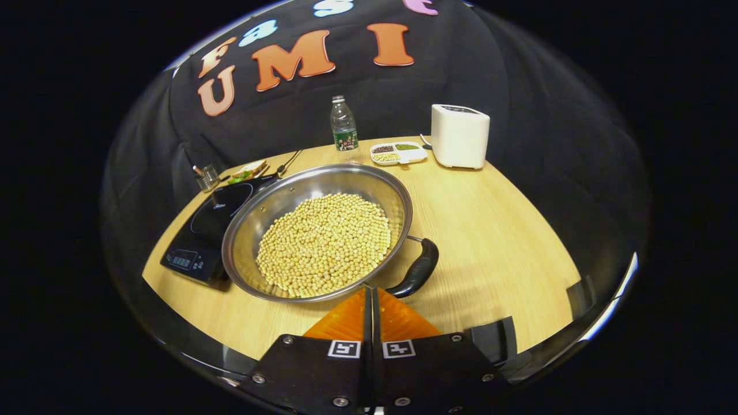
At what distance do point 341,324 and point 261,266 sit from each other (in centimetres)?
18.1

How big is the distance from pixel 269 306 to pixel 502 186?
0.49 meters

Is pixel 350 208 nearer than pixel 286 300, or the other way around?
pixel 286 300

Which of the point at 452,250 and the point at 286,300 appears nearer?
the point at 286,300

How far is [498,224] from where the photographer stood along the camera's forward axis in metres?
0.25

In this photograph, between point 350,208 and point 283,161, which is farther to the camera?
point 283,161

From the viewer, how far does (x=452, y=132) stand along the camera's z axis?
335 millimetres

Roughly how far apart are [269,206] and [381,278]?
229 millimetres

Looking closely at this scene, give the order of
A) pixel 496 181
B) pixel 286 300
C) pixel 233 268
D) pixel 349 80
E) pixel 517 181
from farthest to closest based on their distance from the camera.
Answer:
pixel 517 181 > pixel 349 80 > pixel 496 181 > pixel 233 268 > pixel 286 300

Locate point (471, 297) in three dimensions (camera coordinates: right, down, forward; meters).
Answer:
(0.116, 0.111, 0.166)

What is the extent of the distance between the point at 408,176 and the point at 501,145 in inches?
23.61

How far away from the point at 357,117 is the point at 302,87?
0.28 meters

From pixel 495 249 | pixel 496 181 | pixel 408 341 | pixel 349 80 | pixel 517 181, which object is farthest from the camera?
pixel 517 181

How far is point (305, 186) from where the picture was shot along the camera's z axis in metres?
0.33

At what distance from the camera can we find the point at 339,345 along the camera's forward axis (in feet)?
0.20

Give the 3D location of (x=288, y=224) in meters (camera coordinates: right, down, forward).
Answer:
(-0.133, 0.024, 0.282)

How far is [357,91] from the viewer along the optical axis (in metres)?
0.57

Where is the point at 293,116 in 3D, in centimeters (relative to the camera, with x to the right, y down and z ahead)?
(-31.6, -44.5, 62.0)

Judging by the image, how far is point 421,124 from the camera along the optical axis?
25.83 inches

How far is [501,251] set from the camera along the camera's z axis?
0.21 metres

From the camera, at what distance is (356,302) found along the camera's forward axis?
116 millimetres

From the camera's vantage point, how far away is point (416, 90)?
21.89 inches

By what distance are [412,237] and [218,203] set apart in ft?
1.46
